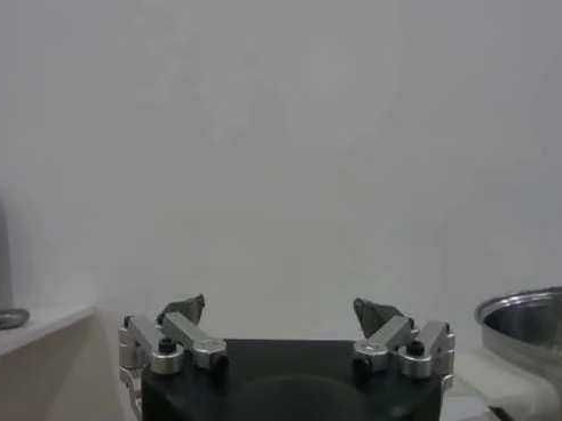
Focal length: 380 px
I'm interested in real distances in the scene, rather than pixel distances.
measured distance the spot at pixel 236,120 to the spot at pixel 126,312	416mm
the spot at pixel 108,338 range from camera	701mm
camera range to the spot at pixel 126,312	699mm
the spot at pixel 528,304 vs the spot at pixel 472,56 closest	The spot at pixel 528,304
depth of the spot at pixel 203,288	690mm
